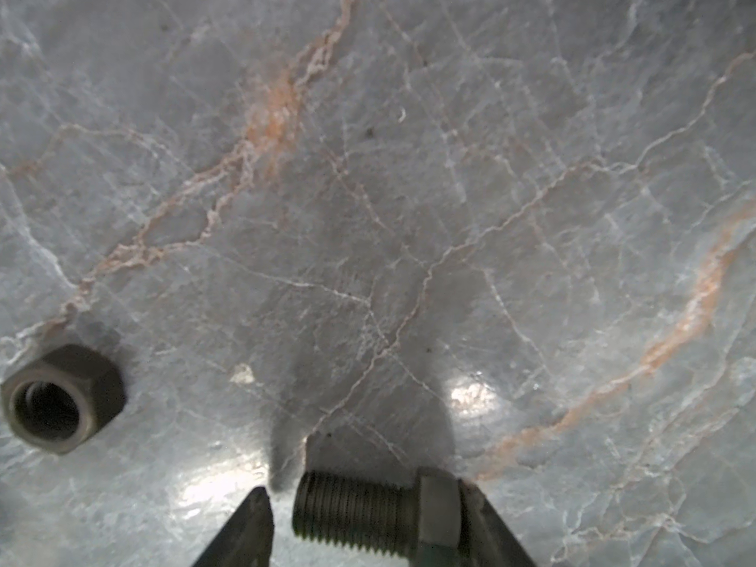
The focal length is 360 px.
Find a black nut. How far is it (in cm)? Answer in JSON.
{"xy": [62, 397], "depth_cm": 8.9}
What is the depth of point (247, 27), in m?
0.08
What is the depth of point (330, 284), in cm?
8.9
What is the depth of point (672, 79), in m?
0.08
